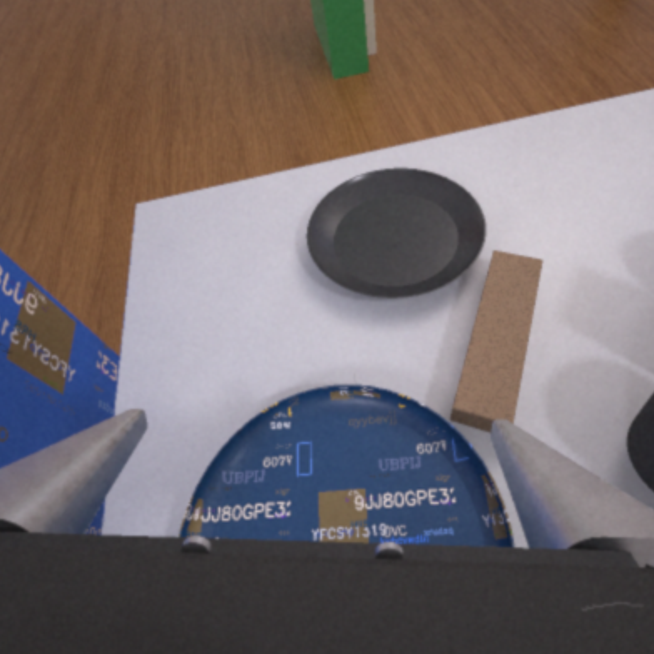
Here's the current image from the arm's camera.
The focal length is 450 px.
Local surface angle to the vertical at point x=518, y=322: 90°
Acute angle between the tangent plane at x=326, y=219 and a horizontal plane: 32°
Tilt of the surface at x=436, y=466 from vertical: 90°
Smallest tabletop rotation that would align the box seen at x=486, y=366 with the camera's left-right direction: 68°
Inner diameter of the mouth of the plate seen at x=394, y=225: 15 cm
